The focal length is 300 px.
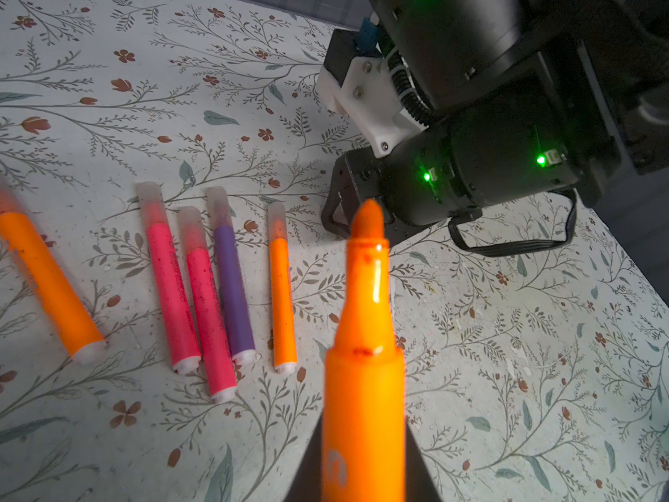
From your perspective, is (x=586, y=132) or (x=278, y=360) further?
(x=278, y=360)

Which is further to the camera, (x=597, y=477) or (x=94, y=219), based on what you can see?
(x=597, y=477)

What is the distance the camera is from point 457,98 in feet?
0.44

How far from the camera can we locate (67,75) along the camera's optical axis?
0.27 m

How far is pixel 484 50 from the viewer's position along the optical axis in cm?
11.6

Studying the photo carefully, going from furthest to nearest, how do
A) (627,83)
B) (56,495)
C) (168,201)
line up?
(168,201), (56,495), (627,83)

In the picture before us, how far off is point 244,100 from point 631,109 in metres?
0.33

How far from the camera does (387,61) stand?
175 millimetres

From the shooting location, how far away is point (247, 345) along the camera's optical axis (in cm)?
20.8

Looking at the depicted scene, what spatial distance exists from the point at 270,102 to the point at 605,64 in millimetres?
314

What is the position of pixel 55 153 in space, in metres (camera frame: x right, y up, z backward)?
(-0.201, 0.067, -0.238)

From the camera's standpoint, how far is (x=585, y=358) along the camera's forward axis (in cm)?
34.1

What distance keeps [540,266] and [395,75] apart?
0.36m

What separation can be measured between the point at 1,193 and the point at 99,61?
0.497ft

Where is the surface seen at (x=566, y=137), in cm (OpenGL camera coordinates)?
(10.3, 4.7, -12.5)

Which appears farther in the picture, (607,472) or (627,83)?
(607,472)

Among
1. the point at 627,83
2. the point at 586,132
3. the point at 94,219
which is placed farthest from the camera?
the point at 94,219

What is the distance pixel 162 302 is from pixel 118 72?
221 mm

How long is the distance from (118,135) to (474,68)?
10.78 inches

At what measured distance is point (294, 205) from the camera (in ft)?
0.96

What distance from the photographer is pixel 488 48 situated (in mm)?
115

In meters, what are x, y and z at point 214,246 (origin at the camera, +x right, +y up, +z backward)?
(-0.090, 0.004, -0.240)

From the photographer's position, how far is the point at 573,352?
0.34 meters
